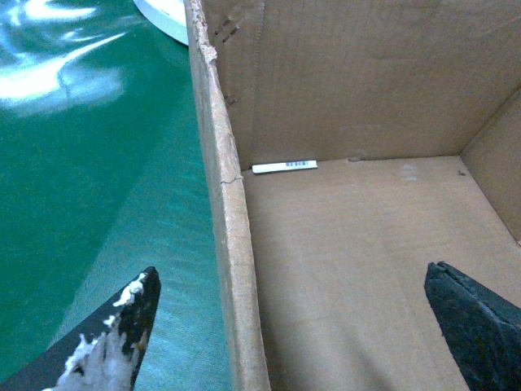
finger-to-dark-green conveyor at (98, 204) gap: 29.1 cm
